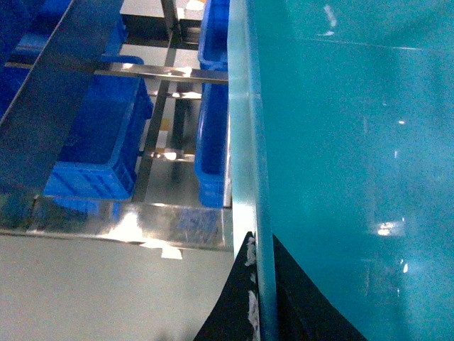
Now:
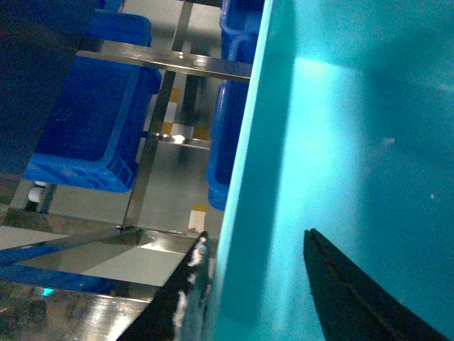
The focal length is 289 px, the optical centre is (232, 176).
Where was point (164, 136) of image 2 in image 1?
[158, 156]
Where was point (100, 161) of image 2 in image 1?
[107, 163]
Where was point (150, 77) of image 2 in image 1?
[144, 102]
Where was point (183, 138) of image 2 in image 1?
[175, 154]
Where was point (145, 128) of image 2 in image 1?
[140, 149]
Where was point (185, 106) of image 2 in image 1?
[174, 132]
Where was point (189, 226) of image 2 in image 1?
hidden
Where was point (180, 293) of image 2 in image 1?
on the gripper
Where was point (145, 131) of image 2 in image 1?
[140, 150]
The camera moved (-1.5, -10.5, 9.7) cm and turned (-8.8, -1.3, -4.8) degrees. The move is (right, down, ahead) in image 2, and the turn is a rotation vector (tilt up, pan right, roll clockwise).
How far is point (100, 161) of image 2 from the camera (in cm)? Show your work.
In image 1: (107, 163)
Lens distortion: small
With the camera's turn undone = (107, 163) rotated by (8.8, 1.3, 4.8) degrees = (116, 108)
Disparity in y = 108 - 161 = -53 px
Pixels from centre = 108 - 176 = -68 px
Depth = (focal length * move down - pixels from centre * move ahead) / disparity = (289 * (-10.5) - (-68) * 9.7) / (-53) = (-3034.5 - (-659.6)) / (-53) = -2374.9 / (-53) = 44.8 cm
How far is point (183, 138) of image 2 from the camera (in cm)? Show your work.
In image 1: (175, 154)
Lens distortion: small
With the camera's turn undone = (175, 154) rotated by (8.8, 1.3, 4.8) degrees = (184, 104)
Disparity in y = 104 - 138 = -34 px
Pixels from centre = 104 - 176 = -72 px
Depth = (focal length * move down - pixels from centre * move ahead) / disparity = (289 * (-10.5) - (-72) * 9.7) / (-34) = (-3034.5 - (-698.4)) / (-34) = -2336.1 / (-34) = 68.7 cm
